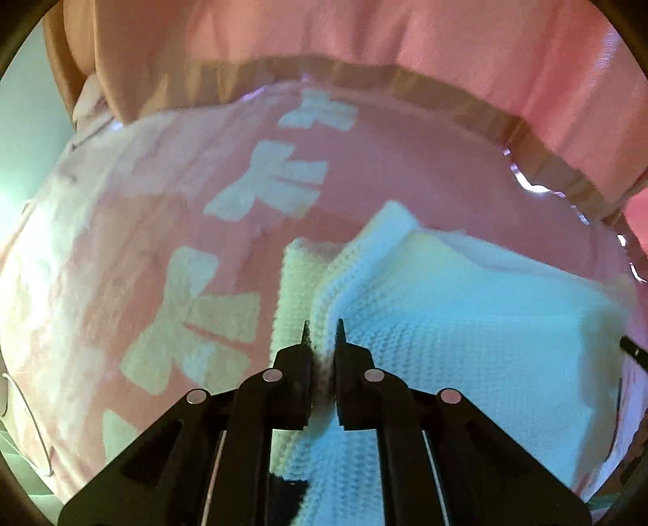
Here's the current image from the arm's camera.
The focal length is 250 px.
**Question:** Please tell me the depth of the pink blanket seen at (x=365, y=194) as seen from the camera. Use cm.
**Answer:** about 21.8 cm

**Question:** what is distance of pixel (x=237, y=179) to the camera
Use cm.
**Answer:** about 21.5 cm

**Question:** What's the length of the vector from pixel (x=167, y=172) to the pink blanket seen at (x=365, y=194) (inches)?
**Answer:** about 8.0 in

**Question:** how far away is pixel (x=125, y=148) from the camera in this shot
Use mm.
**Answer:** about 230 mm

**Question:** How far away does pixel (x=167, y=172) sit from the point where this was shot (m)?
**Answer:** about 0.214 m

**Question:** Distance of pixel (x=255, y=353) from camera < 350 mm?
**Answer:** yes

